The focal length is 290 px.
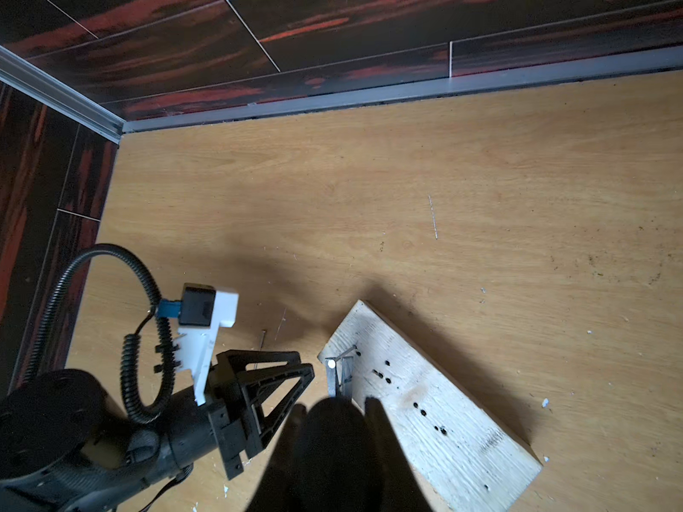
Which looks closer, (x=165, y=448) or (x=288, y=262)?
(x=165, y=448)

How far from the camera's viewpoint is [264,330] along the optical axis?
389 mm

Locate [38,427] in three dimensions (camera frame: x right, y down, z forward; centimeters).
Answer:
(-17.5, 9.2, 15.6)

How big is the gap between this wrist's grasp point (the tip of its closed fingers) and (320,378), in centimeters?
27.5

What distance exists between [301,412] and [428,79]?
411mm

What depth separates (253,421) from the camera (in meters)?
0.239

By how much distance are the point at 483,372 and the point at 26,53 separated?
78.7 centimetres

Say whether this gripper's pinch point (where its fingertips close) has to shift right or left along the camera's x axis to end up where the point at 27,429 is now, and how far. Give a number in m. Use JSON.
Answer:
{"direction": "left", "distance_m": 0.174}

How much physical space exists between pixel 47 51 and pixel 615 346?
2.662ft

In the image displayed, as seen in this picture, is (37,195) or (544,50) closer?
(544,50)

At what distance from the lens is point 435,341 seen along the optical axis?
32.0cm

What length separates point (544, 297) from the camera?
0.972 feet

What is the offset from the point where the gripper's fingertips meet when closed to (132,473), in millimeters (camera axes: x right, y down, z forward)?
(-150, 99, 108)

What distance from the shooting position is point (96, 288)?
0.520m

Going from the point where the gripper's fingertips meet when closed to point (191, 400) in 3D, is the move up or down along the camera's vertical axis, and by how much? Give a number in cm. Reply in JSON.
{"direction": "down", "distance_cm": 6.4}

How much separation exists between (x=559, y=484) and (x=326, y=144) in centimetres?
42.5

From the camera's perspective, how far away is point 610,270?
28.4cm

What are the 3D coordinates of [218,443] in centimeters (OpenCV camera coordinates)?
(-9.8, 13.8, 22.2)

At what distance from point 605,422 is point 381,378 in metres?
0.195

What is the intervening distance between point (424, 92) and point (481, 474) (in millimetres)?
393

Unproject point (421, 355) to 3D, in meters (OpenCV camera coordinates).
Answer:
(0.077, 0.091, 0.288)

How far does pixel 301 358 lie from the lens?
0.366 m

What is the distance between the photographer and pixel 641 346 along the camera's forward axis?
0.879 ft

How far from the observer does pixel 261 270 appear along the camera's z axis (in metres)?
0.408

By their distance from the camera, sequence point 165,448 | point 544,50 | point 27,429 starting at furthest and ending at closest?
point 544,50
point 165,448
point 27,429

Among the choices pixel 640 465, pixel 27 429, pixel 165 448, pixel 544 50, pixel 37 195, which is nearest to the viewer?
pixel 27 429

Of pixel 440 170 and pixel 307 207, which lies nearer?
pixel 440 170
